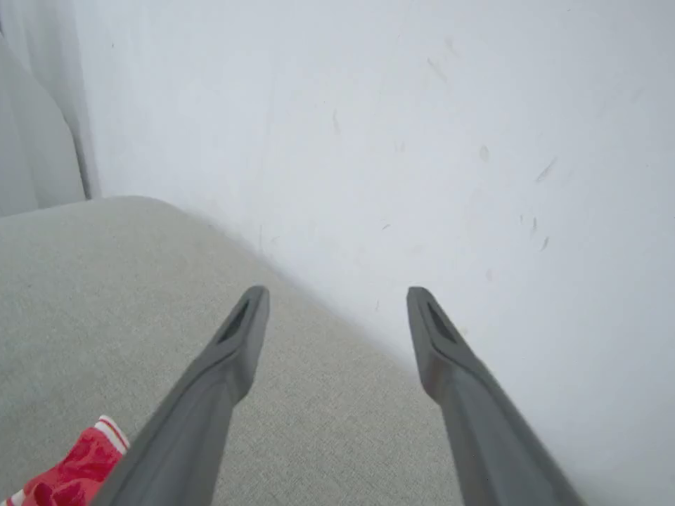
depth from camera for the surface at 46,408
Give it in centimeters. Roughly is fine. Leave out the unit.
27

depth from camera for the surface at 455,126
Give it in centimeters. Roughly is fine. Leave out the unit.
38

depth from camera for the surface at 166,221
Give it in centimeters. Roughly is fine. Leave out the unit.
55

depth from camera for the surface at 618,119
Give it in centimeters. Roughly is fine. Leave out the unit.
30

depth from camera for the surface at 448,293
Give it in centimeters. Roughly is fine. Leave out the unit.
45

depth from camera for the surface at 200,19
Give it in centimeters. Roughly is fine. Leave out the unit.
54

